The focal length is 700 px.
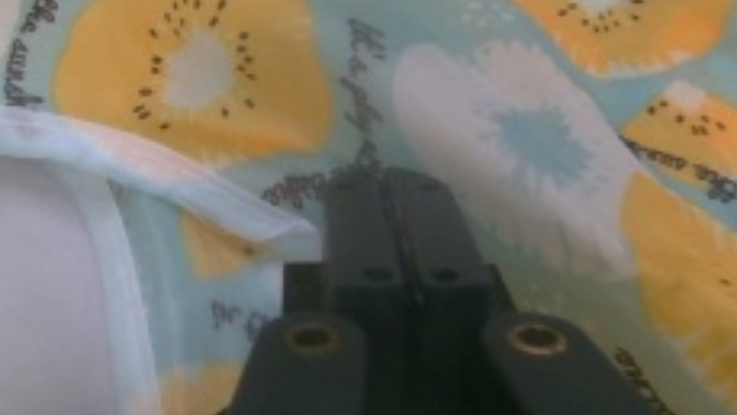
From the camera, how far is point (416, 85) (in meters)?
0.118

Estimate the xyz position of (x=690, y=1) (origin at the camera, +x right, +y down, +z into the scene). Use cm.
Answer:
(6.1, -3.9, 13.6)

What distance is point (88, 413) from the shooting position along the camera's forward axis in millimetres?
91

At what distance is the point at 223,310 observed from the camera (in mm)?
93

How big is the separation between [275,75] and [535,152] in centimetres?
4.4

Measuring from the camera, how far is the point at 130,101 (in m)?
0.109

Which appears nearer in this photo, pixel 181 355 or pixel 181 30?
pixel 181 355

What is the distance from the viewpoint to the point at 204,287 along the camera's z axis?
9.4 cm

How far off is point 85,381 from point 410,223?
50mm

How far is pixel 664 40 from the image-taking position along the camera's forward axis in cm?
13.2

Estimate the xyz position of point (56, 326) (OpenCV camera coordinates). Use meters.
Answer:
(-0.050, 0.019, 0.109)

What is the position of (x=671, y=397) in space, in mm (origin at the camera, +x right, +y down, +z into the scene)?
(39, 25, 95)

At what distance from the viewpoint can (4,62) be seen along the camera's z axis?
111 millimetres

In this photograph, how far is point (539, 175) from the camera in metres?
0.106

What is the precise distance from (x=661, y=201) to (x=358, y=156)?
45 millimetres

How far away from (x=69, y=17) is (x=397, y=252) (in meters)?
0.075

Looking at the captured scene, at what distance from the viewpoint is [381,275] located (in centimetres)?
7.9

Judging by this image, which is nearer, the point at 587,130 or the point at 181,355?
the point at 181,355

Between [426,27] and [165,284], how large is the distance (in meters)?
0.068

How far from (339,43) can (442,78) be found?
1.9 centimetres
